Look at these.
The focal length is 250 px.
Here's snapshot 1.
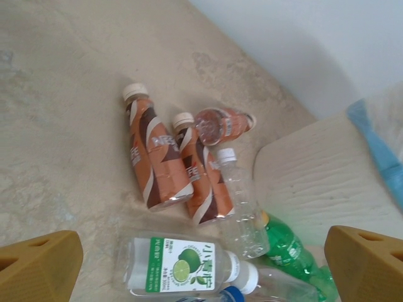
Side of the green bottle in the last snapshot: right.
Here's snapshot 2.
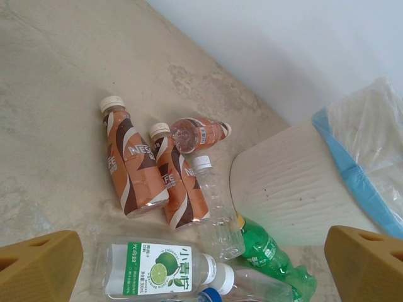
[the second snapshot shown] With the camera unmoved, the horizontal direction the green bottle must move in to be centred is left.
